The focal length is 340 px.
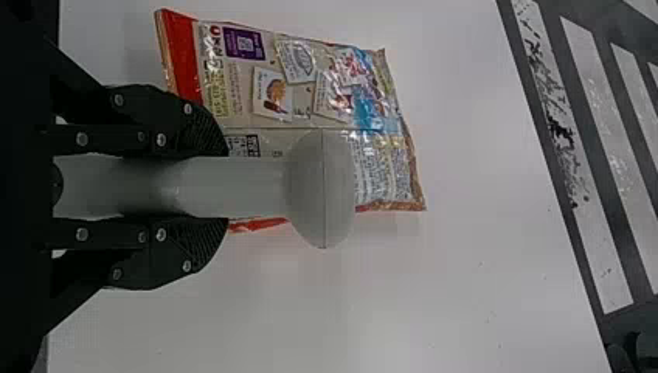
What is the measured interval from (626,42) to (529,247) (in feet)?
14.651

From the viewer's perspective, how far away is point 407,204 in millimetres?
309

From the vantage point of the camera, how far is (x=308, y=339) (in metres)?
0.261

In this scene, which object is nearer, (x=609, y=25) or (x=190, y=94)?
(x=190, y=94)

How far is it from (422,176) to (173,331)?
0.916 ft

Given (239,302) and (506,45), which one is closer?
(239,302)

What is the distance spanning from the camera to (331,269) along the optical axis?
0.945 feet

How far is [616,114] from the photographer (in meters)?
2.832

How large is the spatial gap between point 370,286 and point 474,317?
0.138 m

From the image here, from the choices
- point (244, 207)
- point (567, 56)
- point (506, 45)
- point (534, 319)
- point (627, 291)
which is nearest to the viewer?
point (244, 207)

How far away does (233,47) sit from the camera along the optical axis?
0.819 ft

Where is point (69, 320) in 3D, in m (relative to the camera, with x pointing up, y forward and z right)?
(-0.079, 0.193, -0.153)

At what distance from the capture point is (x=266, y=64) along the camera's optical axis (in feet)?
0.844

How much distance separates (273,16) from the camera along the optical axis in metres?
0.334

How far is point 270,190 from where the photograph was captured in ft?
0.607

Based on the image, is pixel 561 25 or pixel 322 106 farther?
pixel 561 25

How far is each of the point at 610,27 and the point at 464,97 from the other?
4218mm

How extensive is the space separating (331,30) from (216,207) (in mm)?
266

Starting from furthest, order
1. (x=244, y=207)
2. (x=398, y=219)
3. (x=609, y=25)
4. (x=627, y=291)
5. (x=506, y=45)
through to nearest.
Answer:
(x=609, y=25), (x=627, y=291), (x=506, y=45), (x=398, y=219), (x=244, y=207)

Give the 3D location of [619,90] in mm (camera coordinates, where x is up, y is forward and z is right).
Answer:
(855, 3035, 2595)

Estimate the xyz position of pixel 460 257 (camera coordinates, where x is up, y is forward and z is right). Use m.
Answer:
(-0.080, 0.371, 0.139)

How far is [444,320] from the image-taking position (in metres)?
0.336

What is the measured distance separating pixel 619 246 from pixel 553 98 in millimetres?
1077
